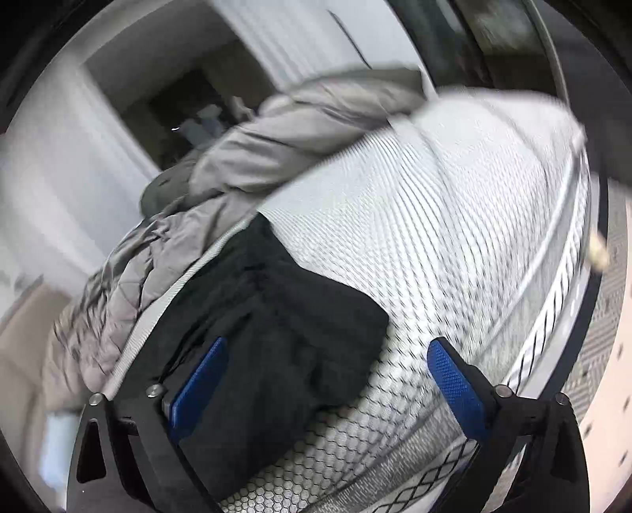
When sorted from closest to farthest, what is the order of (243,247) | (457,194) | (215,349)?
(215,349)
(457,194)
(243,247)

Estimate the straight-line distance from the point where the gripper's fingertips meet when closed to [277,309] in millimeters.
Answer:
77

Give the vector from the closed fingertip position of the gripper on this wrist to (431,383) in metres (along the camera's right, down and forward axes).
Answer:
(0.064, 0.034, 0.001)

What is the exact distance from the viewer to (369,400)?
0.444 feet

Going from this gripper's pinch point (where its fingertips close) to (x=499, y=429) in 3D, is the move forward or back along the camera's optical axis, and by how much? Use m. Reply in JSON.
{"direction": "back", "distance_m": 0.084}

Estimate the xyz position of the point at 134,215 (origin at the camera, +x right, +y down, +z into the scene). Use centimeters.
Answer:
(-142.9, -41.4, 134.9)

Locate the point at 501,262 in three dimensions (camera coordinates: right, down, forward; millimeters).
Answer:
(129, -7, 147)

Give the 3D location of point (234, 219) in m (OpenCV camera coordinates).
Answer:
(-0.235, -0.131, 0.582)

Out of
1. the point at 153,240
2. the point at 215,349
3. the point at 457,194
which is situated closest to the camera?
the point at 215,349

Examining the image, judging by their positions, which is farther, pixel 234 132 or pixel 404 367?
pixel 234 132

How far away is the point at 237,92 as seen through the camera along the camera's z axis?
314.1 centimetres

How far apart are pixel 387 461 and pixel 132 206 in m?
1.983

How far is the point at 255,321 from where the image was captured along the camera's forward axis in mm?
194

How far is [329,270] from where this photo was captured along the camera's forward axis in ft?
0.787

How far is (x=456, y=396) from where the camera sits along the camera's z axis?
7.5 cm

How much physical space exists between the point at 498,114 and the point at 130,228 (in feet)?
6.793

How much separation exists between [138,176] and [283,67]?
1318mm

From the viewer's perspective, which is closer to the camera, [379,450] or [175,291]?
[379,450]

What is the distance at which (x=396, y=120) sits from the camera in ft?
1.356

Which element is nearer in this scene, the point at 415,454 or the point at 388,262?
the point at 415,454

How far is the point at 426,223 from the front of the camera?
20.3 cm

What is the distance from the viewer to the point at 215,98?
9.865ft

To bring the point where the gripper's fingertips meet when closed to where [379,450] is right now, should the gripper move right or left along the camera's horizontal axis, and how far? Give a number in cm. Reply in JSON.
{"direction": "right", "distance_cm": 3.3}

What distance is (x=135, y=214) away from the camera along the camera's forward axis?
4.437ft

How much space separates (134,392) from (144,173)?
165.5 centimetres

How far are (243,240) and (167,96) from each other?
4262mm

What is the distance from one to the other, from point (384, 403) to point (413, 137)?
37.3 centimetres
